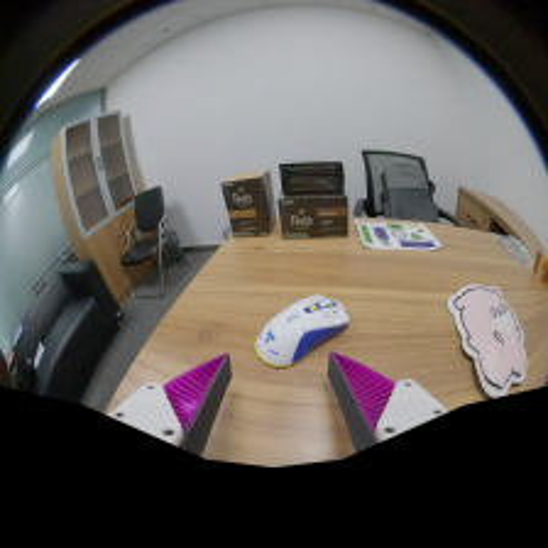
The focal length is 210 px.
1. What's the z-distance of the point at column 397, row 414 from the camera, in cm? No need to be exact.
6
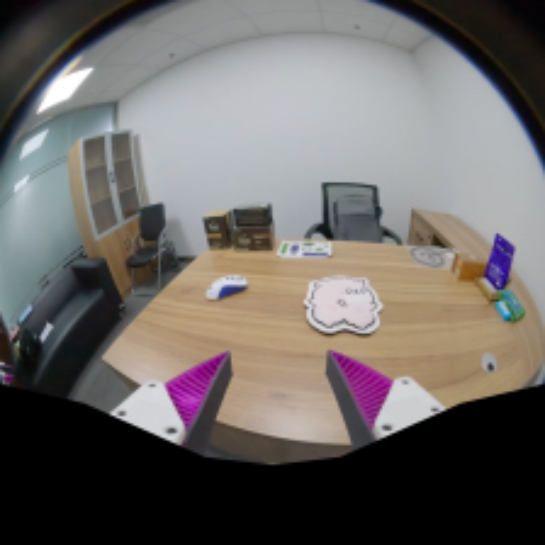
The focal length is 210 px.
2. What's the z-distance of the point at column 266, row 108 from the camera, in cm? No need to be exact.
152
